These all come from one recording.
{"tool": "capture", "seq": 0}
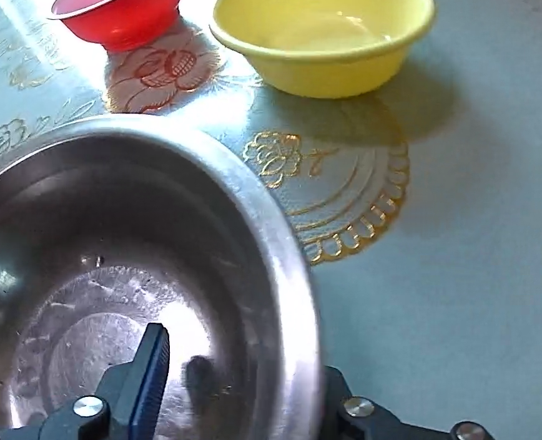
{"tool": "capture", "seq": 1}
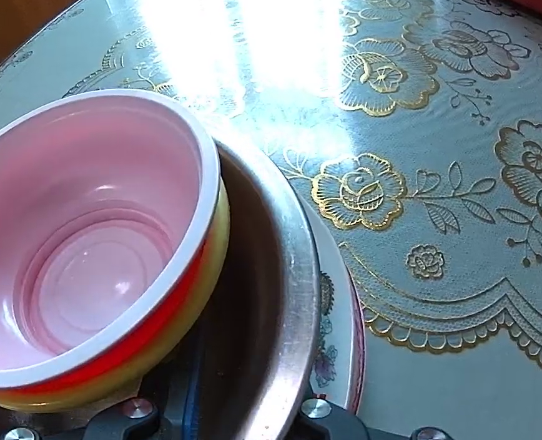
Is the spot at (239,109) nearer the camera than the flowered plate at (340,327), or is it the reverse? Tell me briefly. The flowered plate at (340,327), I think.
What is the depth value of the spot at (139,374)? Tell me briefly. 0.085 metres or so.
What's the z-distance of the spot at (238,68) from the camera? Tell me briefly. Its depth is about 0.303 metres.
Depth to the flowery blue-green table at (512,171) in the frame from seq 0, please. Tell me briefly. That's 0.157 metres.
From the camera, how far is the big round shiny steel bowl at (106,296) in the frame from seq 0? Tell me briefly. Depth: 0.148 metres.
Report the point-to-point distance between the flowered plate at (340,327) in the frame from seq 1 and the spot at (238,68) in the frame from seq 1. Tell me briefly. My estimate is 0.250 metres.
